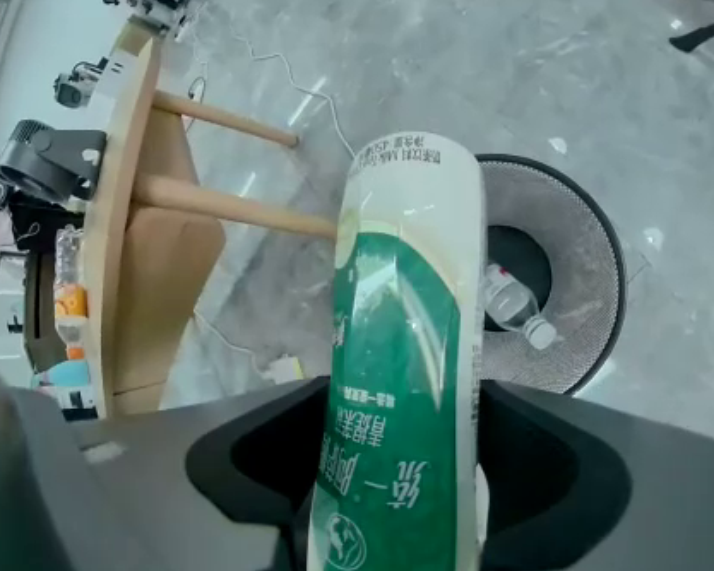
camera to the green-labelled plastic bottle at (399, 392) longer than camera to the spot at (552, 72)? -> no
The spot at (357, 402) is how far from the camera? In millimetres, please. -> 71 mm
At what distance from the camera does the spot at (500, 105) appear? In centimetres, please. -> 38.6 cm
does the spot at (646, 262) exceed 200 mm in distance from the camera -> yes
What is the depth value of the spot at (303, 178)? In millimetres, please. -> 674 mm
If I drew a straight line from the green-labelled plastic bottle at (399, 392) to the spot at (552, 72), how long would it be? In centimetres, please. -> 63.2 cm
